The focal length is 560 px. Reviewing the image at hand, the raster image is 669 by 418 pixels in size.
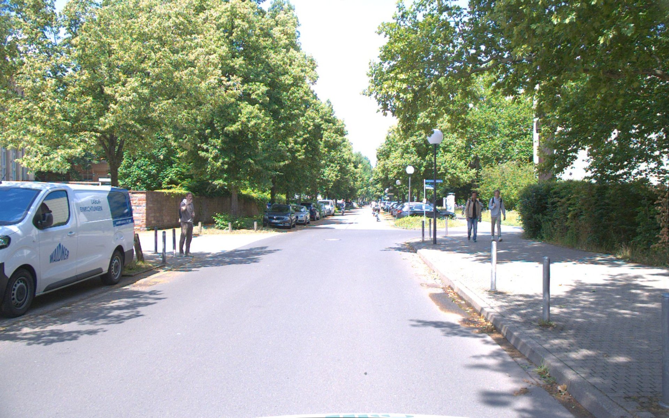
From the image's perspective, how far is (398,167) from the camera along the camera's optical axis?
47315 mm

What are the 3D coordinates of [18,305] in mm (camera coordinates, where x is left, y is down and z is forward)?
(4594, 1363, 8039)

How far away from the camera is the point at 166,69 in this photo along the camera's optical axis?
1197 centimetres

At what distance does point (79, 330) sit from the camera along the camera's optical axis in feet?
23.8

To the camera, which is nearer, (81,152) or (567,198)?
(81,152)

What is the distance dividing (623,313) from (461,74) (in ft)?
33.1

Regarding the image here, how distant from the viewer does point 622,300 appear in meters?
8.24

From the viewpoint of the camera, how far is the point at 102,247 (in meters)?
10.6

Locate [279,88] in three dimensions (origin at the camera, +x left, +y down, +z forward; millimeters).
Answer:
(3473, -6400, 32426)

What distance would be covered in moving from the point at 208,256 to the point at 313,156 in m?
25.9

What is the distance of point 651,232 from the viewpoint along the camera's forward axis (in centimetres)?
1341

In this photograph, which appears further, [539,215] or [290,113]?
[290,113]

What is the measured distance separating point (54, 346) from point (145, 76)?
7.41m

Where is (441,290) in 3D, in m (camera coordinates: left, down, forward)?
(-1.88, 1.49, 10.33)

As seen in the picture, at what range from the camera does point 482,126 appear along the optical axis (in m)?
69.0

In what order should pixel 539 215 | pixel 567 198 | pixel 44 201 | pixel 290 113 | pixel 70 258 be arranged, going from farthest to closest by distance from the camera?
pixel 290 113
pixel 539 215
pixel 567 198
pixel 70 258
pixel 44 201

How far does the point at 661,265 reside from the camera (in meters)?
12.1

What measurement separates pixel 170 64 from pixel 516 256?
9885 mm

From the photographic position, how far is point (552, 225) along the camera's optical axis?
20328 mm

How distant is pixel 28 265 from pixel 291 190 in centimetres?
3499

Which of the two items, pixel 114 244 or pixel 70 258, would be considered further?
pixel 114 244

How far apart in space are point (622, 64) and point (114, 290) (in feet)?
38.9

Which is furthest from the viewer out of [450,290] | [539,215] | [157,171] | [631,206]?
[157,171]
